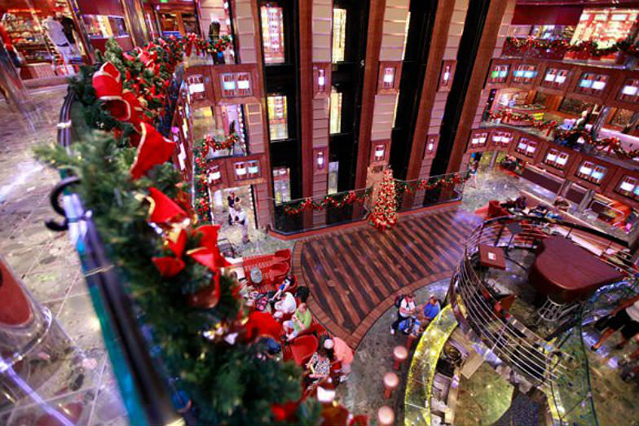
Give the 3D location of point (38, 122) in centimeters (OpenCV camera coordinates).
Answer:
(-592, -191, 591)

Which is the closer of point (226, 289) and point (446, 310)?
point (226, 289)

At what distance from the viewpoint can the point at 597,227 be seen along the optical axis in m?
13.1

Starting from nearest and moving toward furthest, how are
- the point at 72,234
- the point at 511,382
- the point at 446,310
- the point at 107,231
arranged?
the point at 107,231 → the point at 72,234 → the point at 511,382 → the point at 446,310

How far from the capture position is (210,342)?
6.64 ft

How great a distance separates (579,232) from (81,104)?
15.8m

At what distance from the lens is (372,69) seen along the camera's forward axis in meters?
10.5

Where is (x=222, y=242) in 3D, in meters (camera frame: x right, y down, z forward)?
(-3.69, 1.12, 10.70)

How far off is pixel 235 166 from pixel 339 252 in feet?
16.9

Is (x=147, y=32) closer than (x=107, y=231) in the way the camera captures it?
No

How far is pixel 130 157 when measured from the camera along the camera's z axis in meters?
2.02

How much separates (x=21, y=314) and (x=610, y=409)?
359 inches

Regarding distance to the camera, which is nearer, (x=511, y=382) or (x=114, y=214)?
(x=114, y=214)

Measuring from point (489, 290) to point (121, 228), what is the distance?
8523 millimetres

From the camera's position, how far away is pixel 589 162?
41.5 feet

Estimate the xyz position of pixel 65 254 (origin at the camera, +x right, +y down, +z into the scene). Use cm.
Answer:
(-351, 57, 387)

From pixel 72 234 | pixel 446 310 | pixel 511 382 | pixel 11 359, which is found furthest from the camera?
pixel 446 310

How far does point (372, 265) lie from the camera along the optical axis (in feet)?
34.7

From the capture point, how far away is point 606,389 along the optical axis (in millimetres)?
5387

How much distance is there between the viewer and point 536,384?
570cm

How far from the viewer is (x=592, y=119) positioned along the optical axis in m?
14.2

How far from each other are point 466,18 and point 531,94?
9.46 meters

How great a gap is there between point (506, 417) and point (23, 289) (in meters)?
10.1
